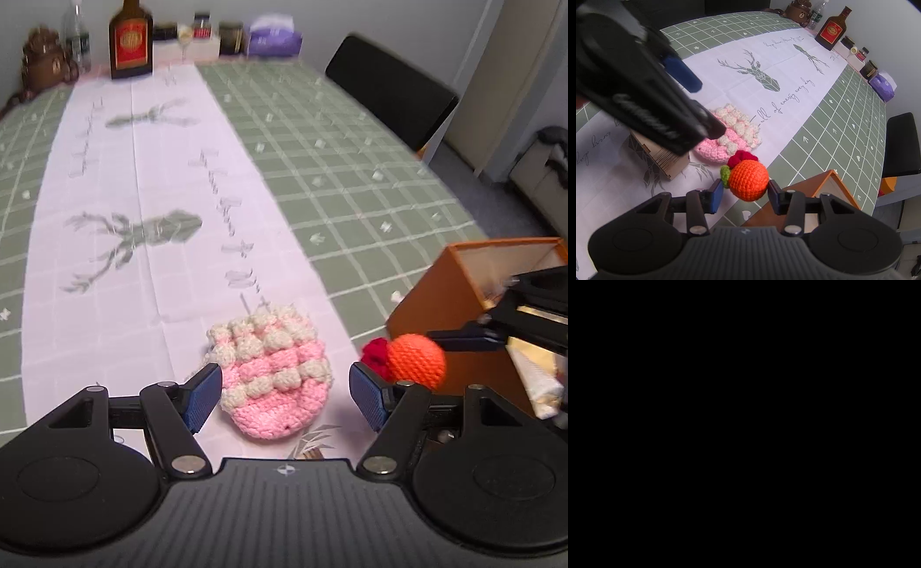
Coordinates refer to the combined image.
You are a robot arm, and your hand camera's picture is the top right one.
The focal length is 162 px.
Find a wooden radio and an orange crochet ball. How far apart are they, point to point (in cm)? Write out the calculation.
Wooden radio: at (662, 157), depth ~ 15.6 cm
Orange crochet ball: at (748, 180), depth ~ 13.4 cm
Difference across the image ~ 9.3 cm
Depth difference = 15.6 - 13.4 = 2.2 cm
Distance = sqrt(difference across the image**2 + depth difference**2) = sqrt(9.3**2 + 2.2**2) = 9.6 cm
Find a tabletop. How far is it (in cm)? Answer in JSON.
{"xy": [845, 120], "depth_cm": 39.5}
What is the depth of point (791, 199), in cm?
8.8
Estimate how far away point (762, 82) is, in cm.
35.1
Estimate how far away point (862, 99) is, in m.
0.500
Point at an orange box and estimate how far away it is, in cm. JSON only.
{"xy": [811, 187], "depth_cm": 15.7}
